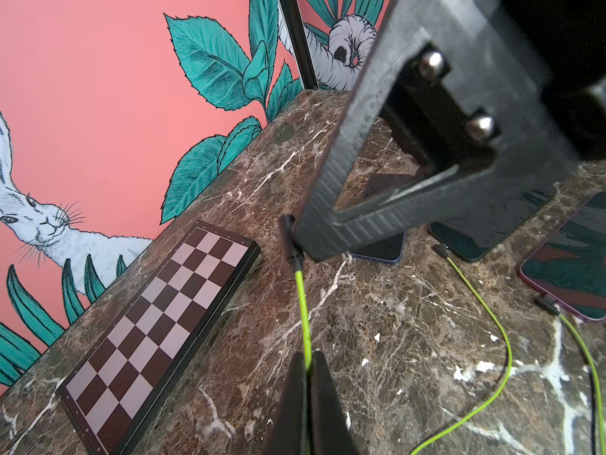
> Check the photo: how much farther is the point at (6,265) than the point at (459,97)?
Approximately 33.0 centimetres.
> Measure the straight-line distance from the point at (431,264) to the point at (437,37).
I get 28.8 centimetres.
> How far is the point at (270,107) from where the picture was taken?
The depth is 69.8 centimetres.
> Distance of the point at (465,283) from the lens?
It's 28.6 centimetres away.
